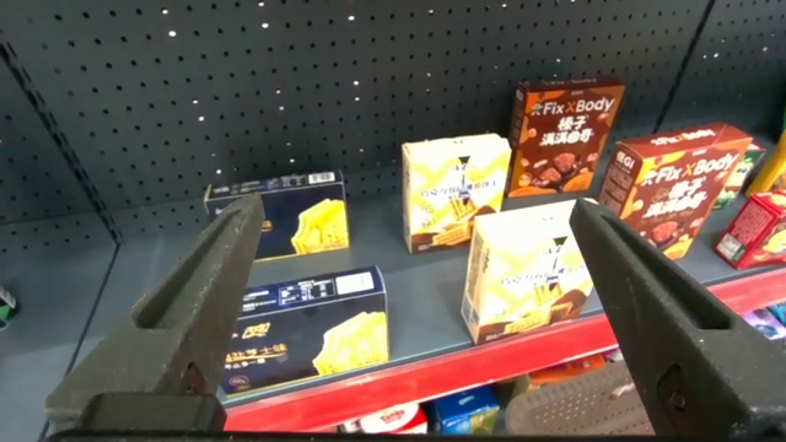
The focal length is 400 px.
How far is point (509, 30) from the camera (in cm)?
54.3
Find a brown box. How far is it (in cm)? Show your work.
Pixel: (563, 109)
Edges: (510, 136), (607, 136)
Size in the image = 607 - 510 = 97 px
Actual size ~ 14.8 cm
Distance from the camera = focal length * actual size / size in the image = 400 * 14.8 / 97 = 61.0 cm
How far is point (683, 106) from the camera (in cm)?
71.5
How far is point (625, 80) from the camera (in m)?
0.649
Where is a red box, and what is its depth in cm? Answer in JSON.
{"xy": [752, 243], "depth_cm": 48.8}
